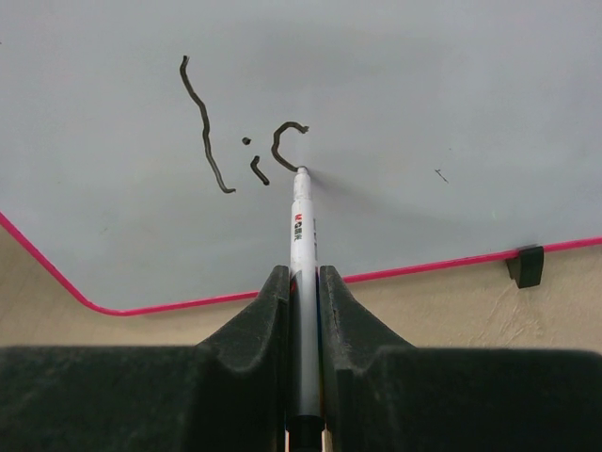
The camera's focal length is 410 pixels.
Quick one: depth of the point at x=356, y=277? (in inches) 10.0 in
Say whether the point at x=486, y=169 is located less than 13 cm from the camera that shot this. no
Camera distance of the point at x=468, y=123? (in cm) 18.1 cm
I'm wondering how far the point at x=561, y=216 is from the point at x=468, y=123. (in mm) 87 mm
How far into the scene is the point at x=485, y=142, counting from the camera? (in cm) 18.7 cm
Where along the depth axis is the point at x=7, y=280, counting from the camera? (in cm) 34.0 cm
